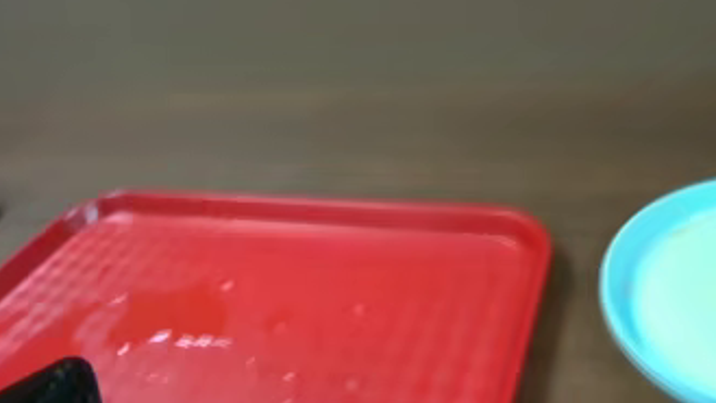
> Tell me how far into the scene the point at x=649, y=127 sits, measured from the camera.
Approximately 528 mm.
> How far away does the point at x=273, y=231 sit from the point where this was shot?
Approximately 539 mm.
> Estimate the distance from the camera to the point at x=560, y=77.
Approximately 627 mm.
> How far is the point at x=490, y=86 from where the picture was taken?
Approximately 650 mm.
